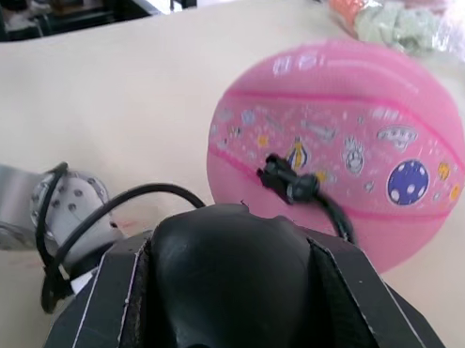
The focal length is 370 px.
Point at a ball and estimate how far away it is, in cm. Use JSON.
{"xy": [355, 115], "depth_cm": 20.9}
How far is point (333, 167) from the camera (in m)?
0.214
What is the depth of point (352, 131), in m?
0.210
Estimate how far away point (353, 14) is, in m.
0.585
